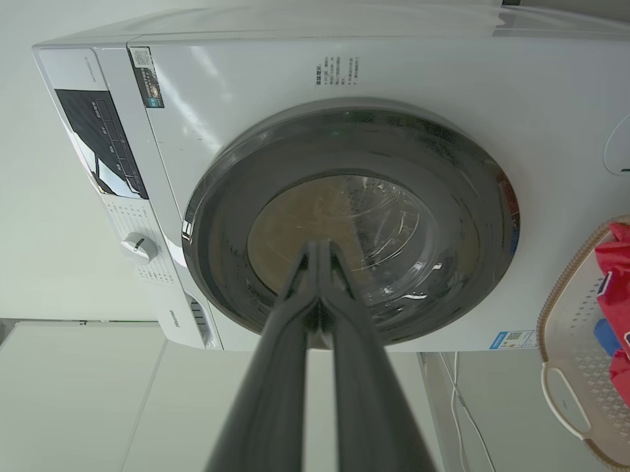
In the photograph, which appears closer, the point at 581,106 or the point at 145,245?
the point at 581,106

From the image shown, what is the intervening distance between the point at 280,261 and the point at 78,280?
120.5 cm

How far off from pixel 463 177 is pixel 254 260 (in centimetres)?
33.1

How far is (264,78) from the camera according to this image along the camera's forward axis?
0.360 meters

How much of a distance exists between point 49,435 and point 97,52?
119.0cm

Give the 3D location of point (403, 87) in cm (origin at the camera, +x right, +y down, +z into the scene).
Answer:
(10.0, -16.8, 36.6)

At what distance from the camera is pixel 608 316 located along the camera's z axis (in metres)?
0.404

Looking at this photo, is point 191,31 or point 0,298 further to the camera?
point 0,298

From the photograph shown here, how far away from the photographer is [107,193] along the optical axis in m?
0.475

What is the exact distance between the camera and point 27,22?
2.562 ft

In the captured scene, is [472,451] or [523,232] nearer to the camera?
[523,232]

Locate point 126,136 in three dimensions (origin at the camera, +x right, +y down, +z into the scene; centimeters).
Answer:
(-23.8, -12.6, 40.6)

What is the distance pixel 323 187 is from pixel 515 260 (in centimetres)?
34.5

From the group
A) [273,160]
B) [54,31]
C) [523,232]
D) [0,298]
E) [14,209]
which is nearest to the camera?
[273,160]

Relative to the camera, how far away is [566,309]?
519 millimetres

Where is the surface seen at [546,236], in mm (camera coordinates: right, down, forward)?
(364, 0, 509)

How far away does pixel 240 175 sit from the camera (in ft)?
1.264

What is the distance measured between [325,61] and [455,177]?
202mm

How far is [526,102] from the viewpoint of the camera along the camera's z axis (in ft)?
1.241

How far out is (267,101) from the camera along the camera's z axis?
37.7 cm

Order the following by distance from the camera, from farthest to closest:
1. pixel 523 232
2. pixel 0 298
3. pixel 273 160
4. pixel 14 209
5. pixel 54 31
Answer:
pixel 0 298 > pixel 14 209 > pixel 54 31 > pixel 523 232 > pixel 273 160

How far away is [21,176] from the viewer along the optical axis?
1.037 m

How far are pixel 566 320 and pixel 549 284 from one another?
0.073 meters
